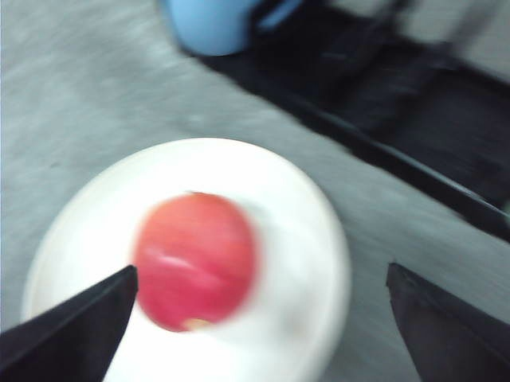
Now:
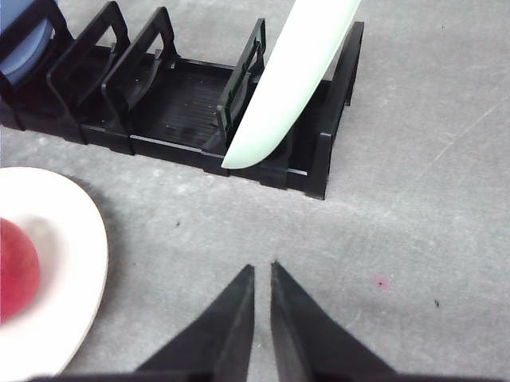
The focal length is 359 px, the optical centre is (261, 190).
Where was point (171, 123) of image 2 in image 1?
[426, 139]
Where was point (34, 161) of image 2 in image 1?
[260, 136]
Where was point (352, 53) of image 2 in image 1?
out of view
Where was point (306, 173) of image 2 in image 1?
out of view
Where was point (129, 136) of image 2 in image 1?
[382, 145]
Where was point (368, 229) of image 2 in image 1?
out of view
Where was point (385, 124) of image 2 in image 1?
out of view
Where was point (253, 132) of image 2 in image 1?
out of view
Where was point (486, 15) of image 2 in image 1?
out of view
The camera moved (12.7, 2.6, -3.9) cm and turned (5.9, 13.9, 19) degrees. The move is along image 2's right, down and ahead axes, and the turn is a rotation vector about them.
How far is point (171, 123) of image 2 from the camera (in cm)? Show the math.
In image 1: (426, 139)
Lens distortion: small
Corrected for the turn = (426, 139) rotated by (-5.9, -13.9, -19) degrees = (312, 145)
Shift in x = 312 - 171 = 141 px
Pixels from centre = 312 - 261 = 51 px
Depth = (focal length × move right - pixels from centre × move ahead) / shift = (359 × 12.7 - 51 × (-3.9)) / 141 = (4559.3 - (-198.9)) / 141 = 4758.2 / 141 = 33.7 cm
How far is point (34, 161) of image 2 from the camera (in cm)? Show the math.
In image 1: (260, 136)
Lens distortion: small
Corrected for the turn = (260, 136) rotated by (-5.9, -13.9, -19) degrees = (161, 190)
Shift in x = 161 - 34 = 127 px
Pixels from centre = 161 - 261 = -100 px
Depth = (focal length × move right - pixels from centre × move ahead) / shift = (359 × 12.7 - (-100) × (-3.9)) / 127 = (4559.3 - 390) / 127 = 4169.3 / 127 = 32.8 cm
